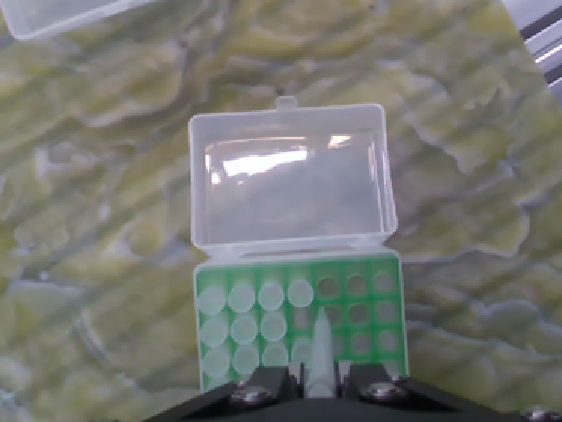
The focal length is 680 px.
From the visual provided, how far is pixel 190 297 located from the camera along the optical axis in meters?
0.55

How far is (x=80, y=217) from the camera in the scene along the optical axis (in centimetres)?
54.2

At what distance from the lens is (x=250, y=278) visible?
40.9cm

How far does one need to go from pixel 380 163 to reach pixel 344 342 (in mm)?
123

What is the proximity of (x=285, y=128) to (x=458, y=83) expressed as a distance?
16.1cm

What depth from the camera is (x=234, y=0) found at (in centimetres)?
52.7

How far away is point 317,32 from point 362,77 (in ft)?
0.16

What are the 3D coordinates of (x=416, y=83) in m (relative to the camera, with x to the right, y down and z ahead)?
(0.107, -0.101, 0.530)

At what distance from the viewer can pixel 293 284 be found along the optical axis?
40.3 centimetres

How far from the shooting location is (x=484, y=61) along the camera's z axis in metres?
0.53

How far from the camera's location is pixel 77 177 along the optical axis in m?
0.54

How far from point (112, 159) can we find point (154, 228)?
6.3 cm

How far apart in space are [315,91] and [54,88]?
19.9 cm

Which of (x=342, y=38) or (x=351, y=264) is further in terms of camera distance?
(x=342, y=38)

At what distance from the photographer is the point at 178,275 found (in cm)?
54.5

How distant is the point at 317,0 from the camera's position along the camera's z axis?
526mm

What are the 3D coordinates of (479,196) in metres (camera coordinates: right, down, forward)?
(0.160, -0.011, 0.537)

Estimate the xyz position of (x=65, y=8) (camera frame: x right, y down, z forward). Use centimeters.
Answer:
(-16.2, -15.4, 52.6)

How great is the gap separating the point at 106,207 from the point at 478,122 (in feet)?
0.98

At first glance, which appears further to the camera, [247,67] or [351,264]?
[247,67]
